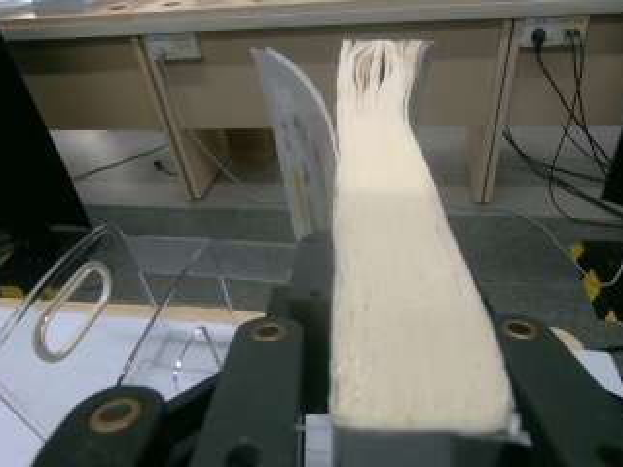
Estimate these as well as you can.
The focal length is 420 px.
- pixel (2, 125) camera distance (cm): 130
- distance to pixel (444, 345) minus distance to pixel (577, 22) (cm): -110
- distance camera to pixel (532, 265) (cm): 135
